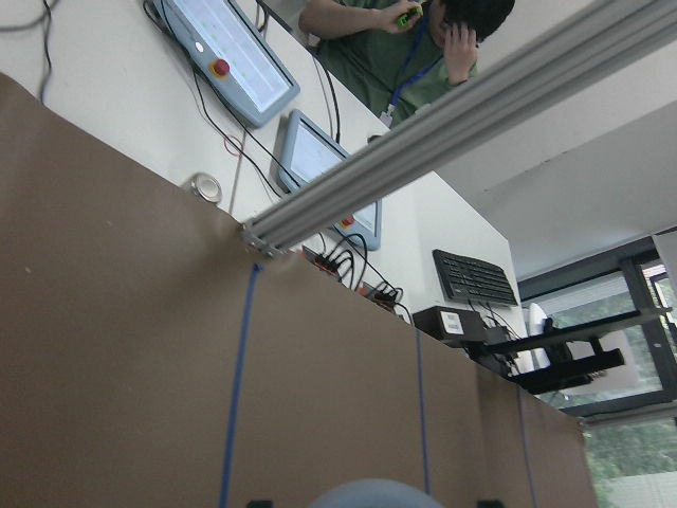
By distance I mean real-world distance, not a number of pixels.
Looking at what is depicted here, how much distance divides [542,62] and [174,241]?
0.46 metres

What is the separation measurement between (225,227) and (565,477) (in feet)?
3.54

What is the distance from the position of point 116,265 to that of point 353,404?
40.5 centimetres

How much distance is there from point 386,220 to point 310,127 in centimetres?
30.8

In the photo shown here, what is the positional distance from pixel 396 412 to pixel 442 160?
45.7 cm

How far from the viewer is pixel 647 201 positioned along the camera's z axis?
8.257 feet

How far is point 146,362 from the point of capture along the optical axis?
53.3cm

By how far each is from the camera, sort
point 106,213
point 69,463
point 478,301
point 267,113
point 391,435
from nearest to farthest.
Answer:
point 69,463
point 106,213
point 391,435
point 267,113
point 478,301

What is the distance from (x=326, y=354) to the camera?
0.75m

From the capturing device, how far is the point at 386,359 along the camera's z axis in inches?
33.84

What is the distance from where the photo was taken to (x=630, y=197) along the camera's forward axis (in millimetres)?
2493

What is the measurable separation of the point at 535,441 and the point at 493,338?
27.6 centimetres

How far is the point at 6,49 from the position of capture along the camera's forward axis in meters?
0.65

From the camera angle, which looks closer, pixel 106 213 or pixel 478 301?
pixel 106 213

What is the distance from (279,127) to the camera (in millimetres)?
1045

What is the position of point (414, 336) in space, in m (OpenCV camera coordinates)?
(0.147, 0.155, 0.955)

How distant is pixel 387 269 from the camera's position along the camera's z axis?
3.808 ft

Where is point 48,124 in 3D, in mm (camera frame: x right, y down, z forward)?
(-324, -147, 545)

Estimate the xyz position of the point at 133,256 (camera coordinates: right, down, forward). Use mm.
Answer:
(-237, 1, 568)

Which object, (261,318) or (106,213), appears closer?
(106,213)

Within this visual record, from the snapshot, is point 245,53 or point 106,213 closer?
point 106,213

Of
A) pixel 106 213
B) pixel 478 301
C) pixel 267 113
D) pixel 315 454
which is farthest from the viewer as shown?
pixel 478 301

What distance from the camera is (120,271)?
0.55 m
